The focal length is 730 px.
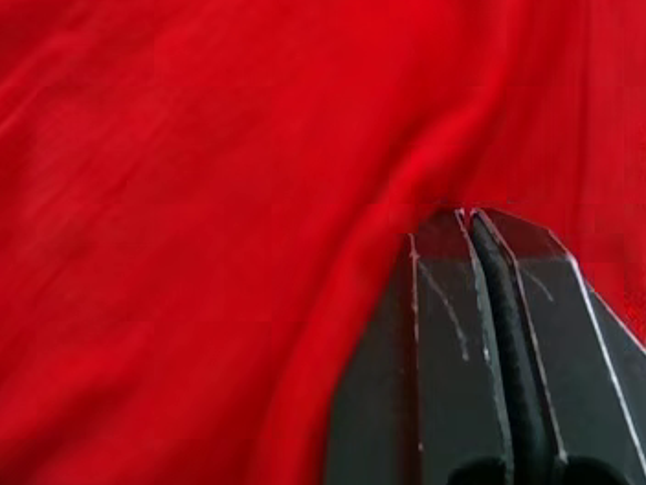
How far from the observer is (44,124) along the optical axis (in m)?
0.098

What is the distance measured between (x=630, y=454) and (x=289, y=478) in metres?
0.037

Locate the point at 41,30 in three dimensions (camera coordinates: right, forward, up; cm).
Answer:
(-4.0, 10.4, 3.0)

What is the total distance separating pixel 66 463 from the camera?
0.081 meters

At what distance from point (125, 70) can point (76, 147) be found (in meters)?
0.013

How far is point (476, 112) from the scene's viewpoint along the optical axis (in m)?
0.099

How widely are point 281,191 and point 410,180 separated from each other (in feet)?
0.056

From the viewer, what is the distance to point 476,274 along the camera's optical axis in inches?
2.84

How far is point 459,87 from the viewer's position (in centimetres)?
10.1

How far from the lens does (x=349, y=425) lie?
62mm

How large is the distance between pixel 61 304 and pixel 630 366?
0.063 m

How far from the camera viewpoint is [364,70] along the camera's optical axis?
103 millimetres

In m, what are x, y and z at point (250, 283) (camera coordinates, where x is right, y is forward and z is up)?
(-0.009, 0.091, -0.005)

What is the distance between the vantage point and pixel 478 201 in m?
0.096

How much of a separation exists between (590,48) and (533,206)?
2.9 centimetres

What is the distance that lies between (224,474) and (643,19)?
92 millimetres

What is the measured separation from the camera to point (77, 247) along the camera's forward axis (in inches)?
3.59

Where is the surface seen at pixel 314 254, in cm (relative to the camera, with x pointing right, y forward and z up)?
(-0.1, 9.3, -0.1)
